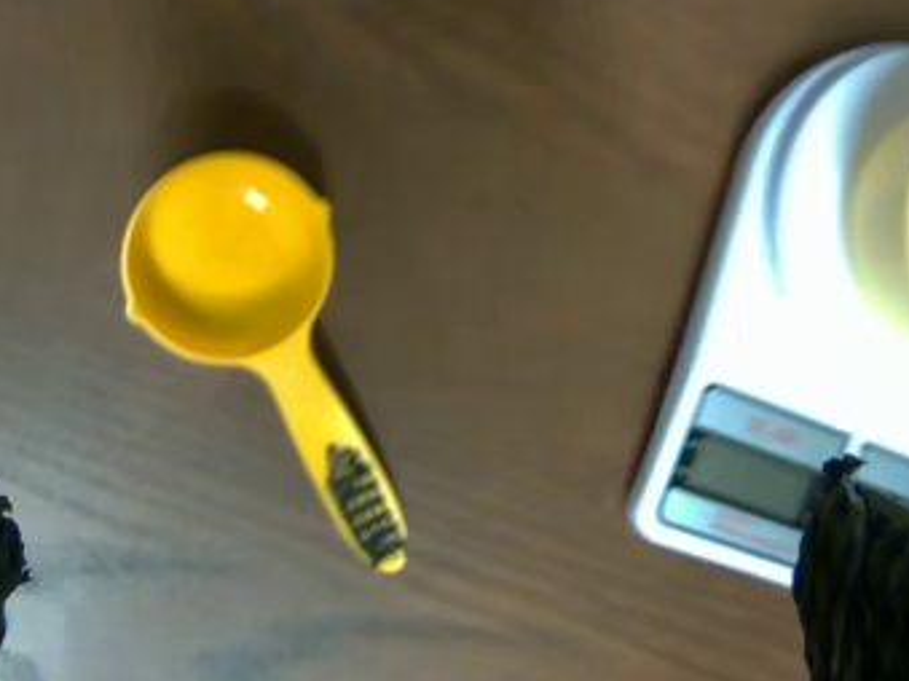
Turned upside down by a half turn, would the image show the scale seen at (803, 387) in its right half?
A. no B. yes
A. no
If this photo were rotated 180 degrees, would the yellow scoop seen at (226, 242) end up right of centre?
A. no B. yes
B. yes
